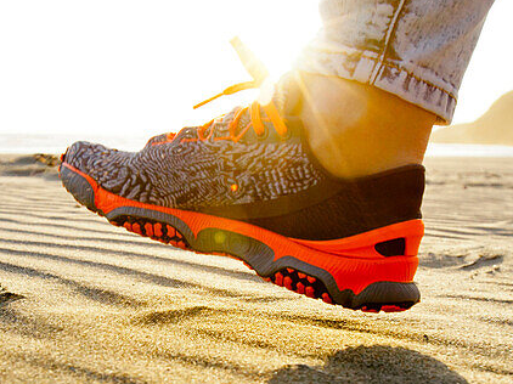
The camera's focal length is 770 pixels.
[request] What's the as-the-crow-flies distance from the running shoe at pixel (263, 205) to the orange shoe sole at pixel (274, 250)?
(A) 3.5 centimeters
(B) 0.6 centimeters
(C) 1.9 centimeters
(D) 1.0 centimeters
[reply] (A)
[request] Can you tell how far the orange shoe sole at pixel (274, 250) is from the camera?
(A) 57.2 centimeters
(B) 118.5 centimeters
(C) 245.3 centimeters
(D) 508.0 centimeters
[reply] (A)
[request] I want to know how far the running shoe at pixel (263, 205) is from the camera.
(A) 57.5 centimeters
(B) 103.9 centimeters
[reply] (A)
